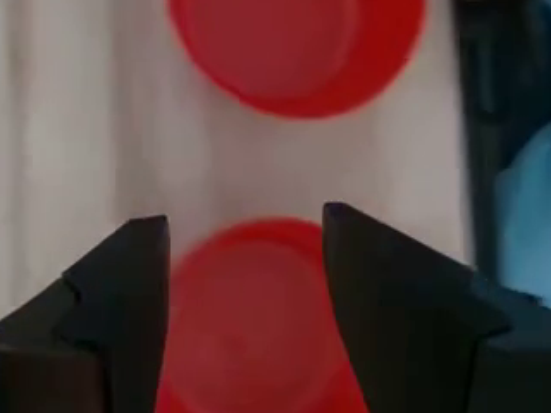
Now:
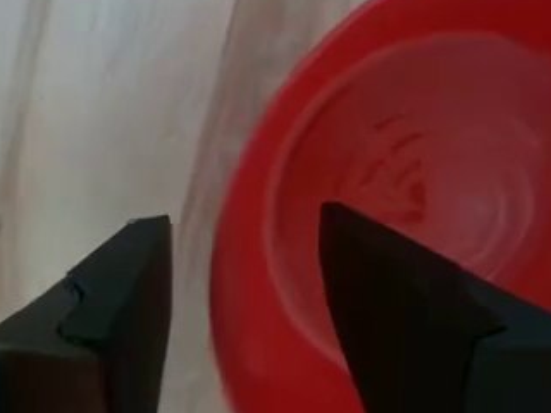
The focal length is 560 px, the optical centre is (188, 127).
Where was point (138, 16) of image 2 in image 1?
hidden
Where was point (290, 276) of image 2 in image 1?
[174, 401]
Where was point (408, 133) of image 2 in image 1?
[207, 310]
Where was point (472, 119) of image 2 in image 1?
[235, 293]
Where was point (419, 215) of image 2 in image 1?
[228, 347]
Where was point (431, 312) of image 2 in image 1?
on the gripper
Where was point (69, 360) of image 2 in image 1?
on the gripper
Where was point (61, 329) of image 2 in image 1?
on the gripper
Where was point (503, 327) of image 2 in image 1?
on the gripper
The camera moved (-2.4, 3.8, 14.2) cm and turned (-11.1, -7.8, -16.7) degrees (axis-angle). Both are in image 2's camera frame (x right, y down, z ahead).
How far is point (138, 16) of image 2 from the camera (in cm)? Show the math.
Match in image 1: hidden, so can't triangulate
Estimated depth ≈ 13.1 cm
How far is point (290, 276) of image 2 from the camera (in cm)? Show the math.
Match in image 1: (174, 401)
Lens distortion: small
With the camera's turn undone = (174, 401) rotated by (11.1, 7.8, 16.7) degrees = (190, 274)
Shift in x = 190 − 290 = -100 px
Pixels from centre = 190 − 188 = 2 px
Depth = (focal length × move right − pixels from centre × move ahead) / shift = (560 × (-2.4) − 2 × 14.2) / (-100) = (-1344 − 28.4) / (-100) = -1372.4 / (-100) = 13.7 cm
